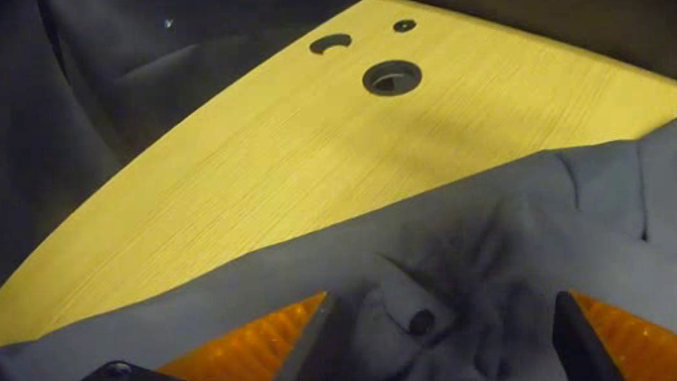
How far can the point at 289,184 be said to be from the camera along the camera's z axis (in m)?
0.302

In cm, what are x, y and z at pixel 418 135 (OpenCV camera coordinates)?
(6.1, -4.7, 30.9)

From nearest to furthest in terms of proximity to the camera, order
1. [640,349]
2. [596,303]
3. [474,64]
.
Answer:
[640,349] → [596,303] → [474,64]

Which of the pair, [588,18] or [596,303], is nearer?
[596,303]

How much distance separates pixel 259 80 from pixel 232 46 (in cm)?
27.9

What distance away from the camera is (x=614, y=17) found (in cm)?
25.3

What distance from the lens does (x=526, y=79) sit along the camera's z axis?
1.040ft

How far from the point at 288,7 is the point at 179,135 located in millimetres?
262

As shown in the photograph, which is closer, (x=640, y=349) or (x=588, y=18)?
(x=640, y=349)

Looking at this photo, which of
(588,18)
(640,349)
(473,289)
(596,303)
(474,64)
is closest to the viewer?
(640,349)

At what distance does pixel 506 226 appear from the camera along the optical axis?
0.745 feet

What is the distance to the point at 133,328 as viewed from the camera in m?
0.238

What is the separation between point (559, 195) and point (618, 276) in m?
0.071

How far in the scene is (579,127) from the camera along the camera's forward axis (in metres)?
0.275

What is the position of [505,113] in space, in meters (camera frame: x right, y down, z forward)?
(0.131, -0.068, 0.302)

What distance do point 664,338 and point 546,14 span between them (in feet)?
1.089

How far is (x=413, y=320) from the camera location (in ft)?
0.688

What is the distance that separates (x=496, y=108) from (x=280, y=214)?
0.191 meters

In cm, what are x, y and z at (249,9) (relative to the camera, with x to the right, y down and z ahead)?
(-14.0, -27.7, 53.0)

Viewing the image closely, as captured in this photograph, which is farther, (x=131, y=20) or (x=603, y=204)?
(x=131, y=20)

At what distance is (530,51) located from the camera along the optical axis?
33.6 cm

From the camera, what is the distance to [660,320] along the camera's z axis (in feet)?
0.551

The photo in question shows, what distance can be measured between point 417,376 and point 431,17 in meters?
0.388
